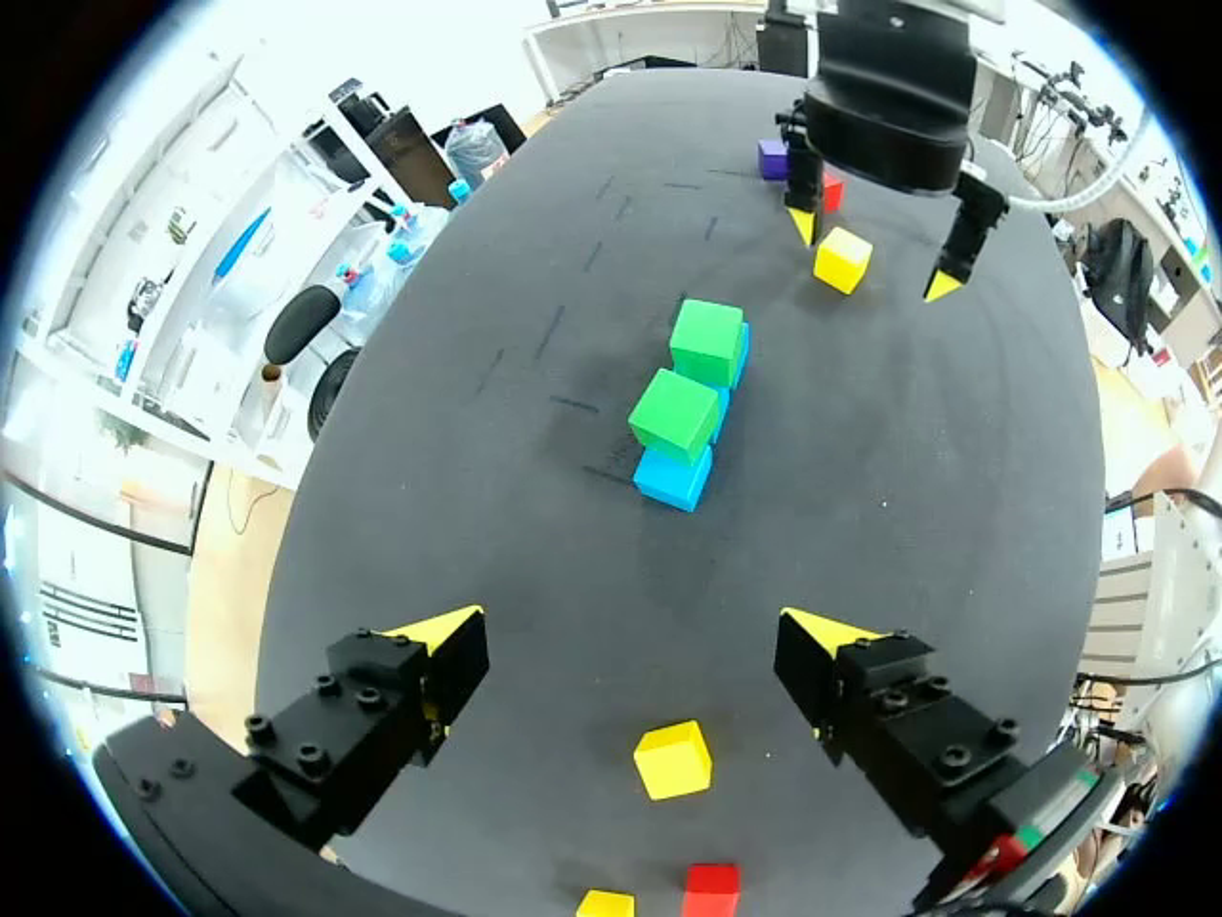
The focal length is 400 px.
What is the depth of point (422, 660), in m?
0.069
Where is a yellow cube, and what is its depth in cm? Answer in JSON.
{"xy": [842, 258], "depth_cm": 20.9}
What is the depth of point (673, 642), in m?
0.197
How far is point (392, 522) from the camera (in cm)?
25.8
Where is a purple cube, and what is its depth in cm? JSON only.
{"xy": [774, 167], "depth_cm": 26.6}
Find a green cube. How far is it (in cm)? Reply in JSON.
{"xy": [707, 339], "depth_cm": 17.7}
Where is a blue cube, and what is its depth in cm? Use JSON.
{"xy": [673, 482], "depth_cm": 19.2}
